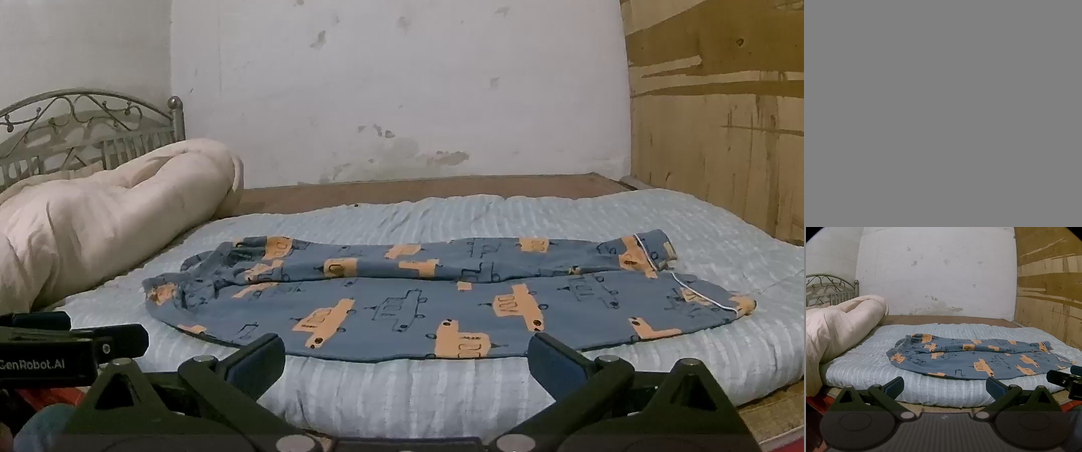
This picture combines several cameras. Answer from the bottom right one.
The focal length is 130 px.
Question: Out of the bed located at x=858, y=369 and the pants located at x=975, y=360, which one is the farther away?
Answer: It would be the pants.

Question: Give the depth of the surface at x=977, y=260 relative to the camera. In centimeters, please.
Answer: About 127.7 cm from the camera.

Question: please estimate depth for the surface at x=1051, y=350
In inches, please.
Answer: That's 17.3 in.

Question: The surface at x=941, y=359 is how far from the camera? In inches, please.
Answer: About 13.9 in.

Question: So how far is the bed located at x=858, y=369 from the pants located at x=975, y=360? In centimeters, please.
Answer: I get 32.6 cm.

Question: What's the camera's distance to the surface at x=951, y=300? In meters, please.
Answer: 1.489 m.

